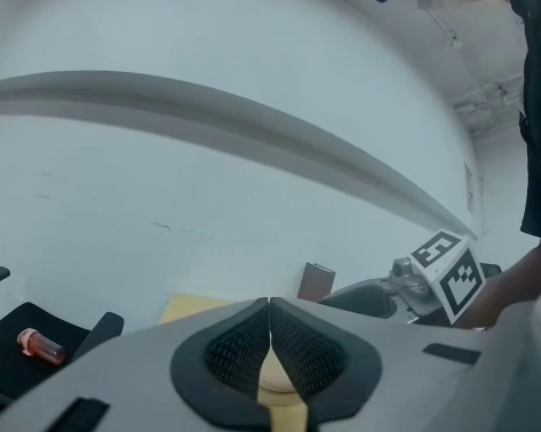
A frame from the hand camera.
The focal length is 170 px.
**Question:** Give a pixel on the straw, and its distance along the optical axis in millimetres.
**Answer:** Not in the image

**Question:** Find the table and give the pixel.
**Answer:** (196, 306)

